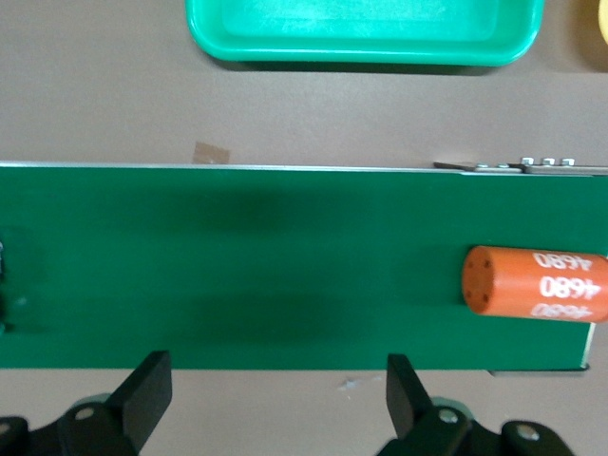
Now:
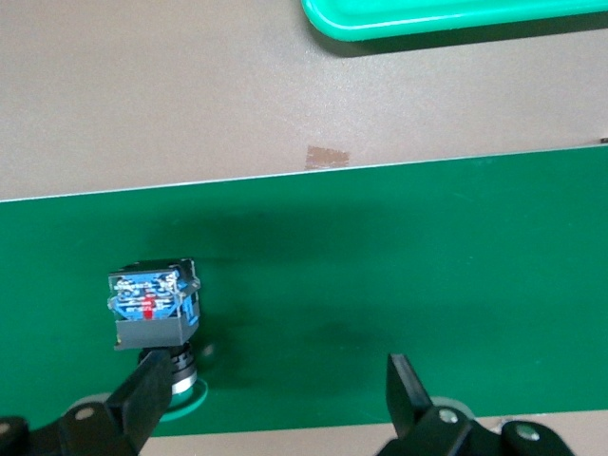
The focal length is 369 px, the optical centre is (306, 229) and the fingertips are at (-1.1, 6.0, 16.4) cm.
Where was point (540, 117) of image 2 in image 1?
[387, 139]
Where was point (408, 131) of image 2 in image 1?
[280, 138]
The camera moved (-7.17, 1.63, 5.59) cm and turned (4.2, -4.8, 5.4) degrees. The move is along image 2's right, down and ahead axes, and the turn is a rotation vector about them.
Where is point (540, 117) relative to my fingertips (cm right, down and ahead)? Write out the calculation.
In image 1: (387, 139)
Lens distortion: small
Without the rotation = (387, 139) rotated by (-4.2, 4.8, -5.4) degrees = (411, 157)
Shift in x = 411 - 540 = -129 px
Pixels from centre = 411 - 306 = 105 px
Depth = (focal length * move right - pixels from centre * move ahead) / shift = (369 * (-7.17) - 105 * 5.59) / (-129) = (-2645.73 - 586.95) / (-129) = -3232.68 / (-129) = 25.1 cm
Right of the camera ~ 16.1 cm
Down from the camera ~ -7.8 cm
From the fingertips = (right, down, depth) - fingertips = (16.1, -7.8, 25.1) - (-1.1, 6.0, 16.4) = (17.2, -13.8, 8.7) cm
Would closing now pinch that exact spot? no
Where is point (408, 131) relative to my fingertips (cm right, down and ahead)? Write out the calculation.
In image 1: (280, 138)
Lens distortion: small
Without the rotation = (280, 138) rotated by (-4.2, 4.8, -5.4) degrees = (304, 168)
Shift in x = 304 - 408 = -104 px
Pixels from centre = 304 - 306 = -2 px
Depth = (focal length * move right - pixels from centre * move ahead) / shift = (369 * (-7.17) - (-2) * 5.59) / (-104) = (-2645.73 - (-11.18)) / (-104) = -2634.55 / (-104) = 25.3 cm
Right of the camera = (x - centre x) * depth / focal length = (408 - 306) * 25.3 / 369 = 7.0 cm
Down from the camera = (y - centre y) * depth / focal length = (131 - 229) * 25.3 / 369 = -6.7 cm
From the fingertips = (right, down, depth) - fingertips = (7.0, -6.7, 25.3) - (-1.1, 6.0, 16.4) = (8.1, -12.7, 8.9) cm
Would closing now pinch that exact spot? no
